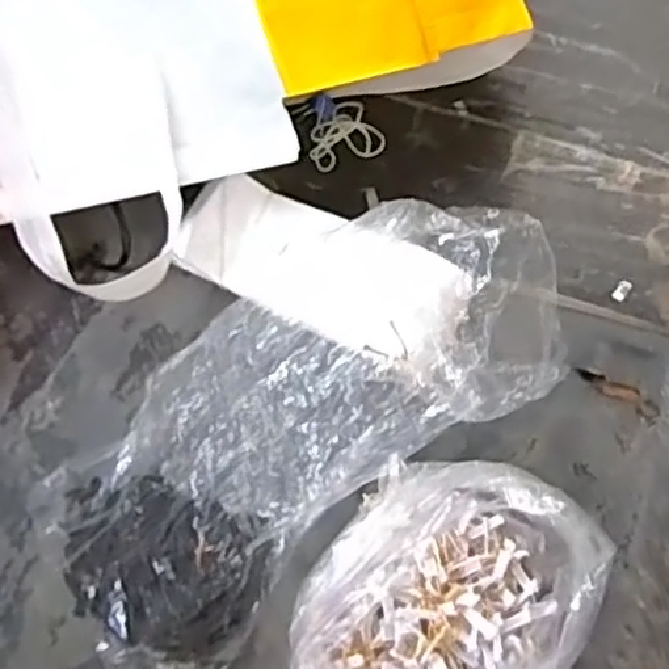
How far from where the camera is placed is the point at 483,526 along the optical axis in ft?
1.409

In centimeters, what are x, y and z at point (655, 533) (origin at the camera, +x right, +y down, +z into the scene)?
(18.9, 11.8, 45.8)

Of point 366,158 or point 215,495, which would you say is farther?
point 366,158

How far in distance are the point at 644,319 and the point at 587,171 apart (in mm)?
128

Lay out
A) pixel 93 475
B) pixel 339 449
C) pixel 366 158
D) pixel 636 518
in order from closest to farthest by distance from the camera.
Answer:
1. pixel 339 449
2. pixel 636 518
3. pixel 93 475
4. pixel 366 158

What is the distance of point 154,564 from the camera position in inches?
17.24

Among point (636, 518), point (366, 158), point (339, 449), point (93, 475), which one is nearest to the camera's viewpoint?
point (339, 449)

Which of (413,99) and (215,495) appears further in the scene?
(413,99)

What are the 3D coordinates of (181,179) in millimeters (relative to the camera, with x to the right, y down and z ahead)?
(-92, -98, 527)

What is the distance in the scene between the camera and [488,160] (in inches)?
23.07

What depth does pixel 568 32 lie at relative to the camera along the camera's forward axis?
650 mm

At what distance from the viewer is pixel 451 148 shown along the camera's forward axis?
1.958ft

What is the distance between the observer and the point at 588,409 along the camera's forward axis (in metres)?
0.497

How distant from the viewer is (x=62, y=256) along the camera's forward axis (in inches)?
22.65

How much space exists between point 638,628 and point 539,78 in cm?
41.0

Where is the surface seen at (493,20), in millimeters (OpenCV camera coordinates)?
(106, -208, 518)

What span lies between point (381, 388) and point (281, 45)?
205 mm

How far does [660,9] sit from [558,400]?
37.1 cm

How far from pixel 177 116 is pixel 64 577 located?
0.277 metres

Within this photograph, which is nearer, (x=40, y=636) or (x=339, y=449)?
(x=339, y=449)

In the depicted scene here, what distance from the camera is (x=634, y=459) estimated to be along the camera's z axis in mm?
483

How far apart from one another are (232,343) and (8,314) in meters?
0.222

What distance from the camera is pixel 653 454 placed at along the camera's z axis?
48.2cm
